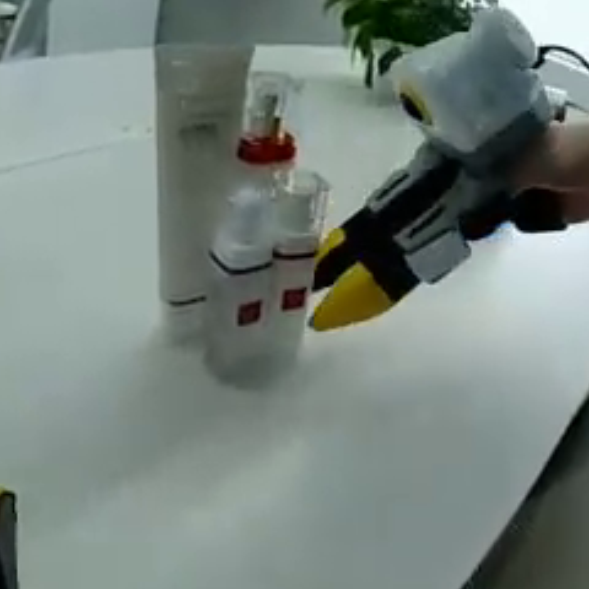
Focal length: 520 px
### the small bottle at pixel (241, 249), width
Answer in millimetres. Number only.
34

### Give me the range from the camera to the potted plant. Answer in millimetres. Number only.
959

